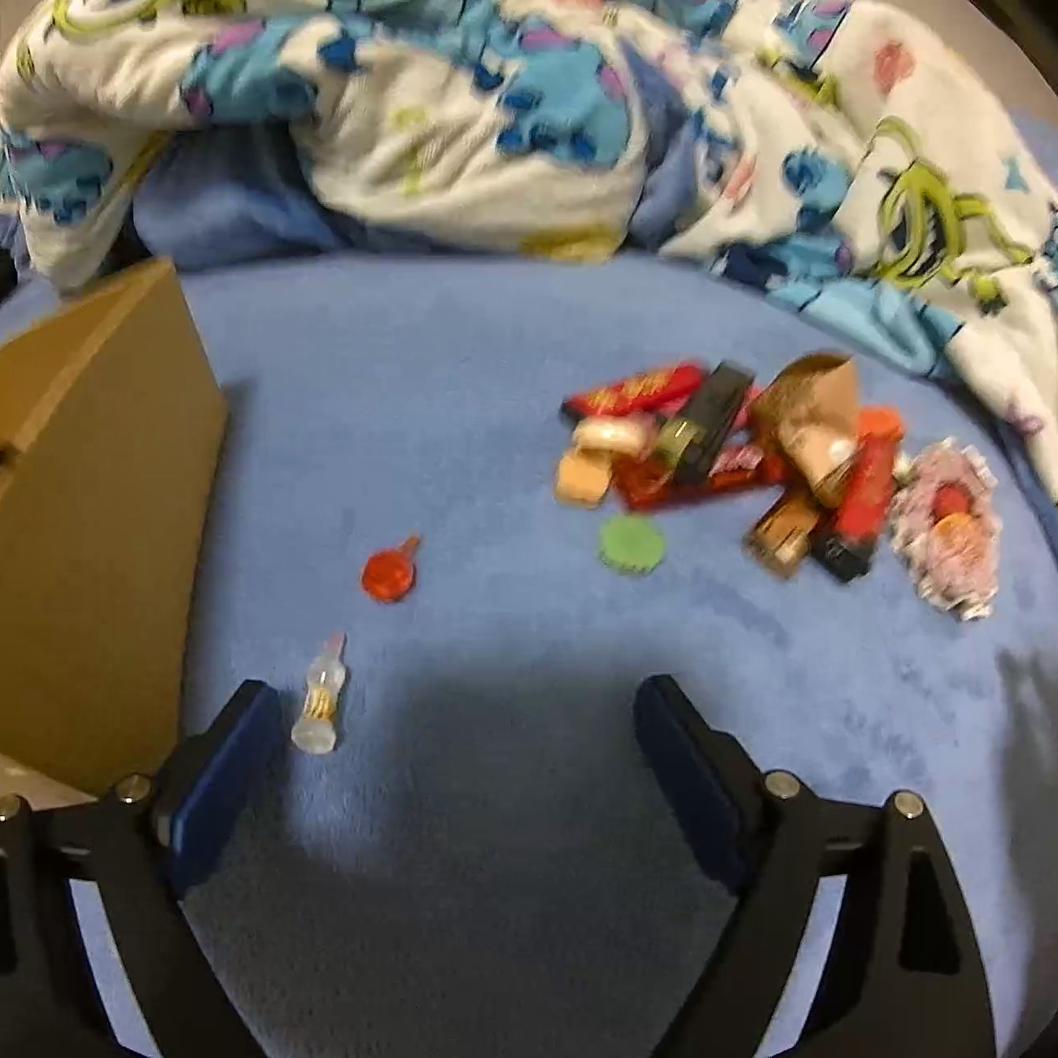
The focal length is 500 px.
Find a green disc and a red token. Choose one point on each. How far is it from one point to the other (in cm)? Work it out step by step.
Green disc: at (628, 543), depth ≈ 14.5 cm
Red token: at (388, 571), depth ≈ 13.9 cm
Offset in the image plane ≈ 7.1 cm
Depth offset = 14.5 − 13.9 = 0.6 cm
Total distance = √(offset in the image plane² + depth offset²) = √(7.1² + 0.6²) = 7.1 cm
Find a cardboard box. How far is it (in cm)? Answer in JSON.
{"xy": [90, 521], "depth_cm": 9.2}
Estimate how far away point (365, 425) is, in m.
0.19
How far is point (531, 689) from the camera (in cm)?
12.1
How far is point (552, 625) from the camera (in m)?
0.13
